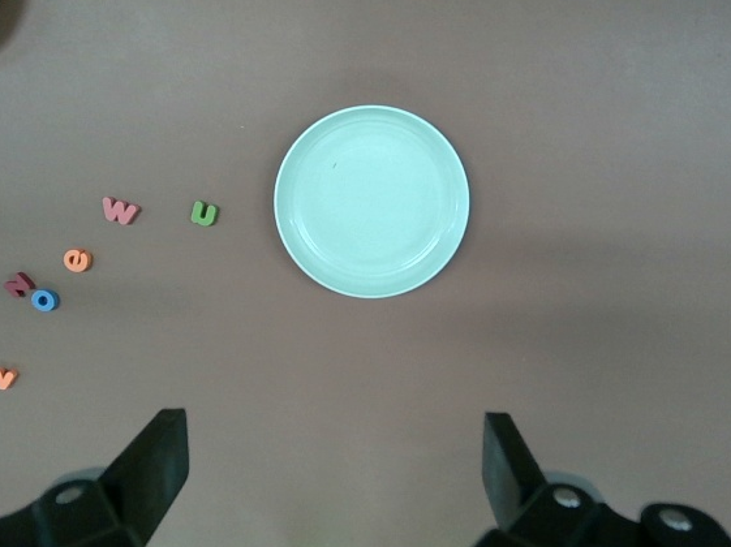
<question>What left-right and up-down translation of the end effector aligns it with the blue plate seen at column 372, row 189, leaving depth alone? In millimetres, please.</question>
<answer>Right 13 mm, then up 70 mm.</answer>
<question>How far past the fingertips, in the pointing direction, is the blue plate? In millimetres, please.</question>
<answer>379 mm.</answer>
